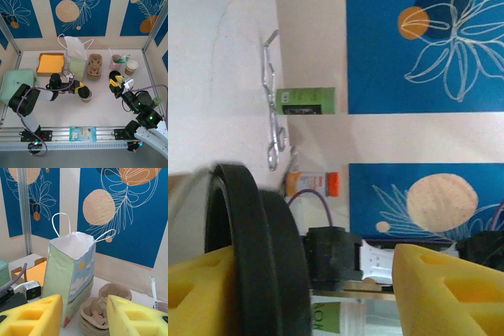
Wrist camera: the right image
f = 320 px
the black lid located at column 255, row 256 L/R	left
